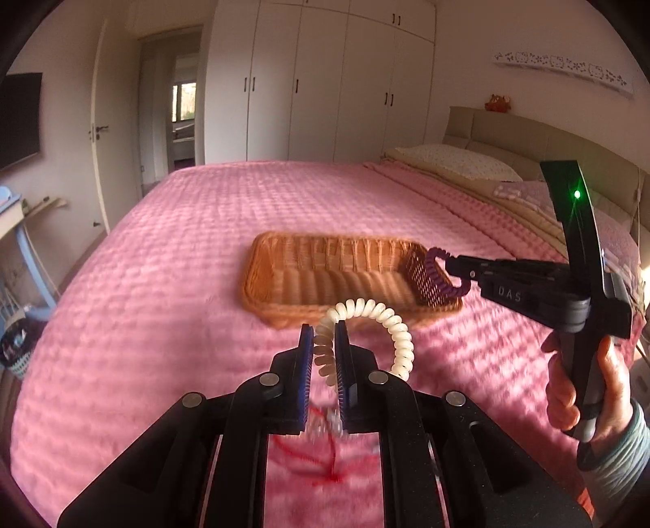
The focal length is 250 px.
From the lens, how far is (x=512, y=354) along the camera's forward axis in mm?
291

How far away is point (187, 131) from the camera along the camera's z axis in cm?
367.0

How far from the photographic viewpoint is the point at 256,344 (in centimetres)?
28.6

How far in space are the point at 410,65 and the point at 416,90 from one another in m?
0.274

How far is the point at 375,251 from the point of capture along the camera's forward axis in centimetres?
43.4

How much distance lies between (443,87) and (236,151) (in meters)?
2.025

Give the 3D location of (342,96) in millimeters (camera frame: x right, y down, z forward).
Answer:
(152, -1479, 1782)

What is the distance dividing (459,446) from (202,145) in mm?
2462

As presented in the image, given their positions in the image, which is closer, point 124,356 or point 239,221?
point 124,356

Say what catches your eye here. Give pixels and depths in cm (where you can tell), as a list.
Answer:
- headboard (528, 134)
- pink bedspread (162, 284): 35.0 cm
- wicker basket (341, 260): 42.8 cm
- cream spiral bracelet (390, 321)
- red string bracelet (321, 459)

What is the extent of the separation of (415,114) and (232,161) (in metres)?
1.793

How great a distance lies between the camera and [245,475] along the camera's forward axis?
0.037 meters

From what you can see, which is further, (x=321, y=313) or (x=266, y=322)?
(x=266, y=322)

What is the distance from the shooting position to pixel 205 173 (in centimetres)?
101.4

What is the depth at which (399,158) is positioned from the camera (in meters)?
1.434

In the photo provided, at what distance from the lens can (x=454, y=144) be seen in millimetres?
1556

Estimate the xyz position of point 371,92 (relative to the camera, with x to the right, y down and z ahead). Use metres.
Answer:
(0.421, -1.579, 1.813)

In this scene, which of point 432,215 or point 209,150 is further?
point 209,150
